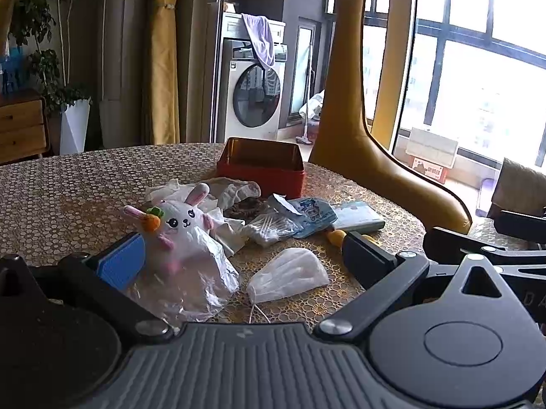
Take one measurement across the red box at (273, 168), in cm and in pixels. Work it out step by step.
True size ~ 17.7 cm
Edges: (217, 163), (305, 172)
Apparent size = sqrt((305 - 217)**2 + (172 - 163)**2) = 88 px
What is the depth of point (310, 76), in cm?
280.2
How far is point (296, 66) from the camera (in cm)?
259.5
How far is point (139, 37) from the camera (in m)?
1.68
